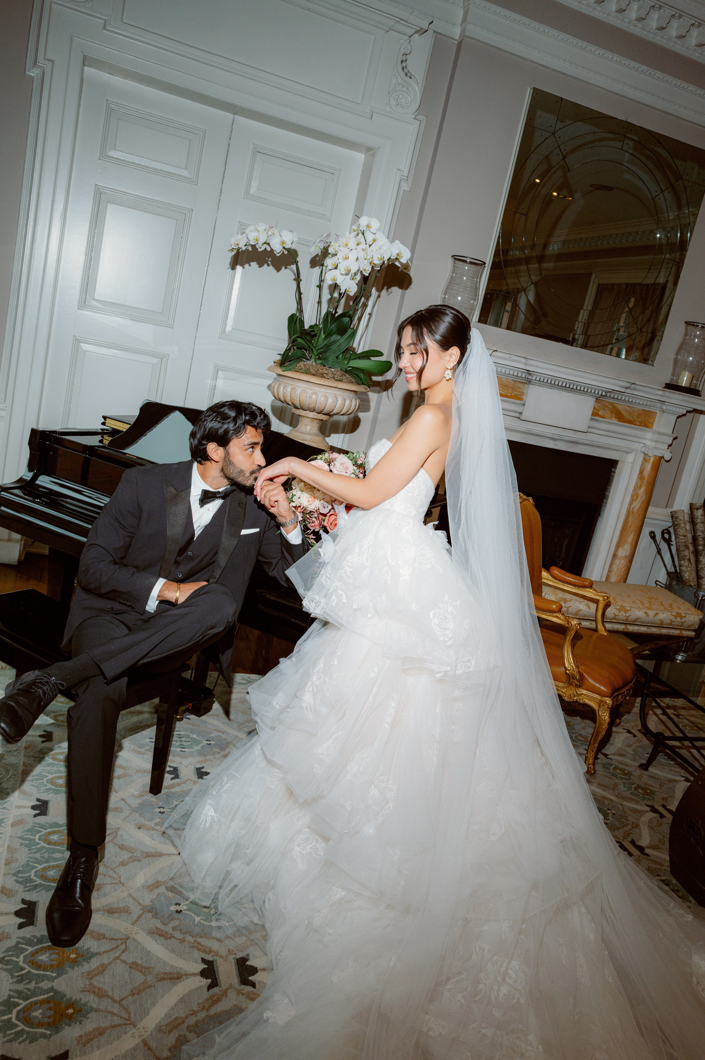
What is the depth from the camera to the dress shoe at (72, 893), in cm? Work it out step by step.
Edge pixels: (91, 847), (57, 946)
Actual span across the view ≈ 26.8 cm
Span in the image = √((91 − 57)² + (946 − 847)²) = 105 px
Focal length ≈ 820 px
Depth = focal length × actual span / span in the image = 820 × 26.8 / 105 = 209.3 cm
